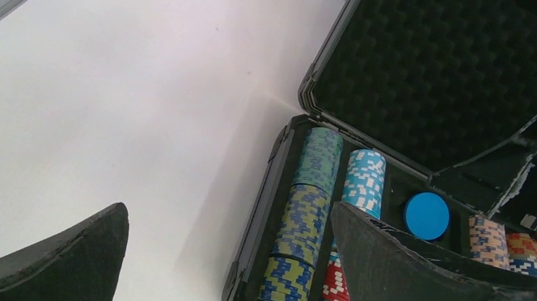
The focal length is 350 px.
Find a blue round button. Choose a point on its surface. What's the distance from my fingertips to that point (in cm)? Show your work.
Where the fingertips would meet: at (230, 211), depth ≈ 14.9 cm
Blue round button: at (425, 215), depth ≈ 36.7 cm
Ahead = object depth − fingertip depth = 36.7 − 14.9 = 21.8 cm
Right of the fingertips ≈ 20.5 cm
Down from the fingertips ≈ 3.0 cm
Straight-line distance = √(ahead² + right² + down²) = √(21.8² + 20.5² + 3.0²) = 30.1 cm
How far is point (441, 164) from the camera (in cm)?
39.8
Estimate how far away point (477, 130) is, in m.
0.396
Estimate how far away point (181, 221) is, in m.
0.318
